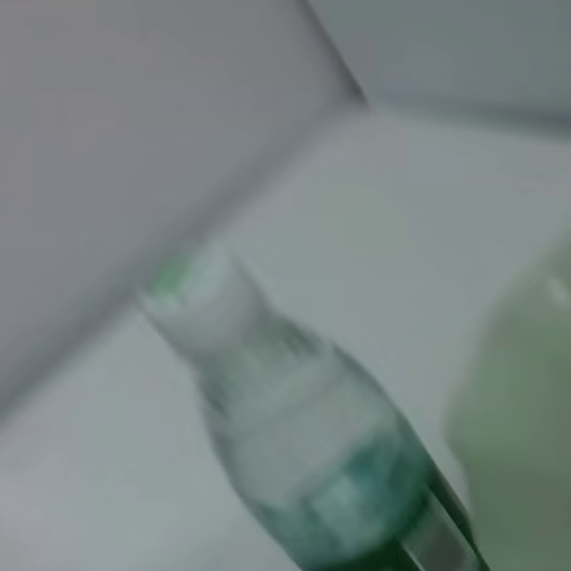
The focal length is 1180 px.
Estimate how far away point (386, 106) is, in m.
0.804
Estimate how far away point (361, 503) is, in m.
0.369
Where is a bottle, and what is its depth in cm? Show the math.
Location: (322, 458)
Endpoints: (261, 523), (400, 415)
Size in the image = √((400 − 261)² + (523 − 415)²) = 176 px
Actual size ≈ 5.6 cm
Depth = focal length × actual size / size in the image = 1180 × 5.6 / 176 = 37.5 cm
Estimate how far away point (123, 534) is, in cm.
60.2
